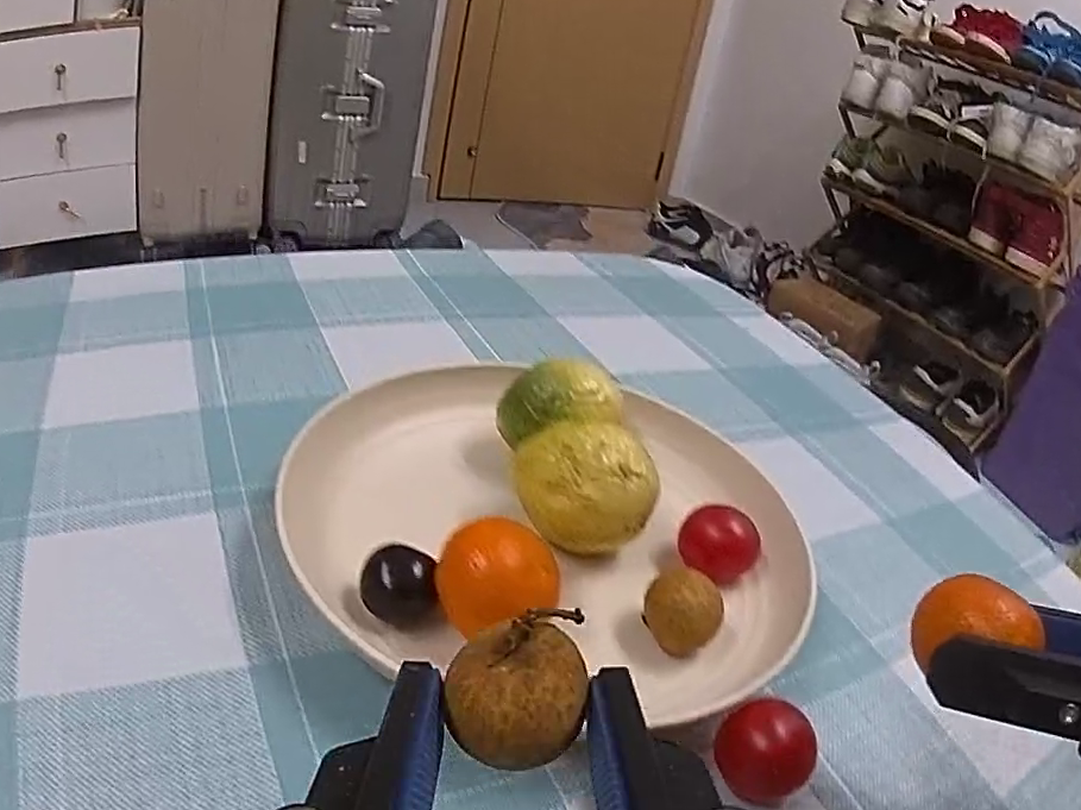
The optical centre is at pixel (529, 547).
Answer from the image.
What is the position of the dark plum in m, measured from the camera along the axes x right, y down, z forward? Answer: (-0.035, 0.027, 0.221)
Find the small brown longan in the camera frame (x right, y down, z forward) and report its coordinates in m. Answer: (0.055, 0.037, 0.230)
